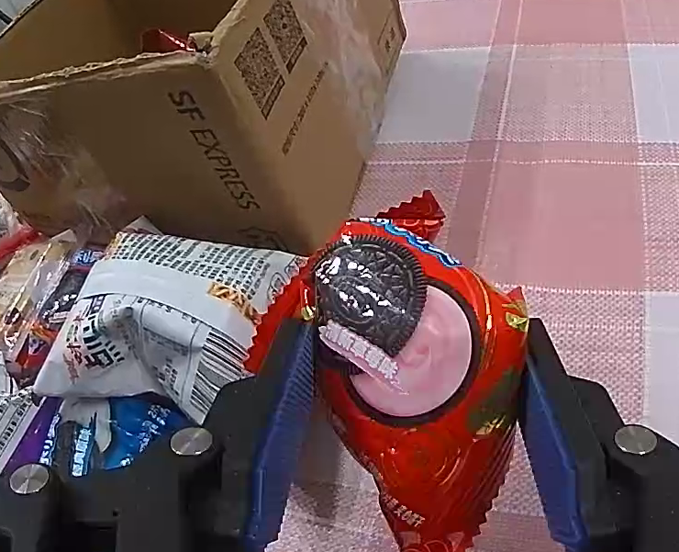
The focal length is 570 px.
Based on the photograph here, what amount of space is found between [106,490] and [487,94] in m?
0.260

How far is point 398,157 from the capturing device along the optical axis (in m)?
0.266

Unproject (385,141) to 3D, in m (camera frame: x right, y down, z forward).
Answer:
(0.023, -0.066, 0.275)

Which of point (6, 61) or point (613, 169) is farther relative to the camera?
point (6, 61)

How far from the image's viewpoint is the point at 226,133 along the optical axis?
17.4 cm

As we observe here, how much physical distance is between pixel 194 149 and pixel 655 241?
17.4 cm

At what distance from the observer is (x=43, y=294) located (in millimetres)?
240

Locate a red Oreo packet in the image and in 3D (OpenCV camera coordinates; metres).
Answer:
(431, 388), at (0.017, 0.021, 0.103)

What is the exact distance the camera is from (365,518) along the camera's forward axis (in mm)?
171

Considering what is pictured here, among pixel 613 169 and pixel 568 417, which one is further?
pixel 613 169

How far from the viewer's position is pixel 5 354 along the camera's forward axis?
0.744 ft

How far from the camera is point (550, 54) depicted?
0.278 m

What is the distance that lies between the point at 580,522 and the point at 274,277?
142 millimetres

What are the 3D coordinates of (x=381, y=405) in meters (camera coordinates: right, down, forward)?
(0.008, 0.025, 0.106)

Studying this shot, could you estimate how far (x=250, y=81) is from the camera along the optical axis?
6.72 inches

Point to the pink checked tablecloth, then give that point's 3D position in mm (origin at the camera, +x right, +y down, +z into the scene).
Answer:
(661, 159), at (139, -48, 213)

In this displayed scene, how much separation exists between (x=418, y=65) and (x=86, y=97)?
19.7 cm

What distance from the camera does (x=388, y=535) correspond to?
16.6 centimetres
